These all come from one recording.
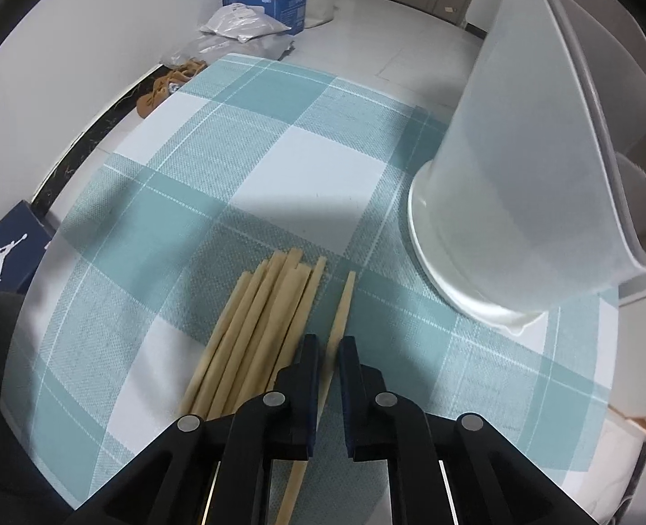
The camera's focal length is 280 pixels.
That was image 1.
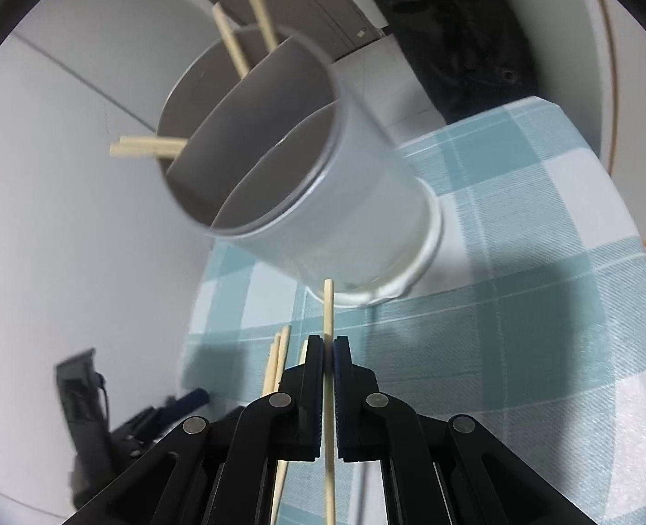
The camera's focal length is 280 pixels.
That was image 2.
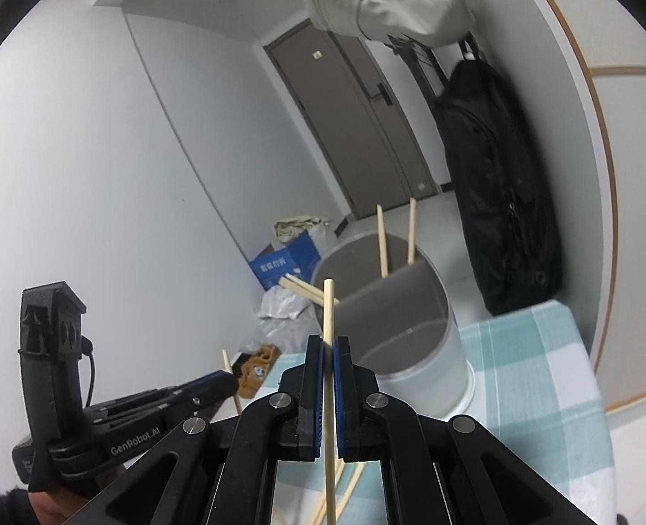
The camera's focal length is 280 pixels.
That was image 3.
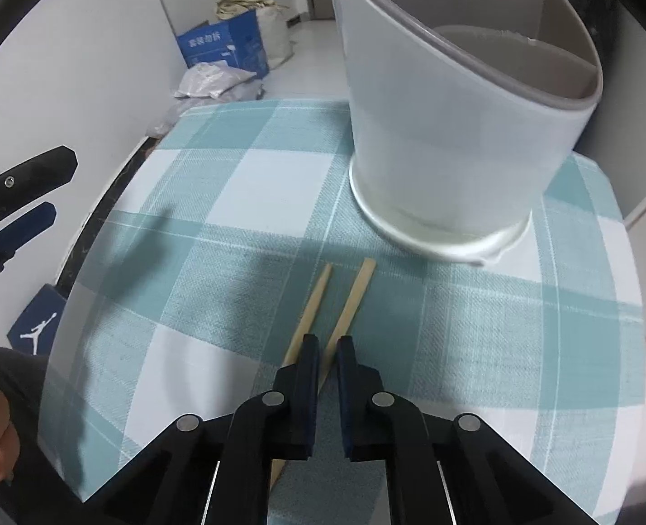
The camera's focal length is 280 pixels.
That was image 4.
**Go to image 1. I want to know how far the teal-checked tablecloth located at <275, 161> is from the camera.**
14.4 cm

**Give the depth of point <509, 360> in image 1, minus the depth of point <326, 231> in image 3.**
-154.4 cm

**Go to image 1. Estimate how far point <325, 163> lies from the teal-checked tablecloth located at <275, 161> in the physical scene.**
2.7 cm

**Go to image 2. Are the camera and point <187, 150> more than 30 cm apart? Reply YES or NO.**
NO

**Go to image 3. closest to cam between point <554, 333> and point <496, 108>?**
Point <554, 333>

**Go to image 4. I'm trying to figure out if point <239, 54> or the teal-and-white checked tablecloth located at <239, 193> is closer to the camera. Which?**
The teal-and-white checked tablecloth located at <239, 193>

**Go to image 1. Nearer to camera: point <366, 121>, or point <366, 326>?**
Point <366, 326>

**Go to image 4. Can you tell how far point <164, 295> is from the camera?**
14.6 cm

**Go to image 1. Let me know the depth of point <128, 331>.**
10.4 cm

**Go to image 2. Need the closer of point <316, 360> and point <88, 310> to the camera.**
Point <316, 360>

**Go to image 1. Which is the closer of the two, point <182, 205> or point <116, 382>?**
Point <116, 382>

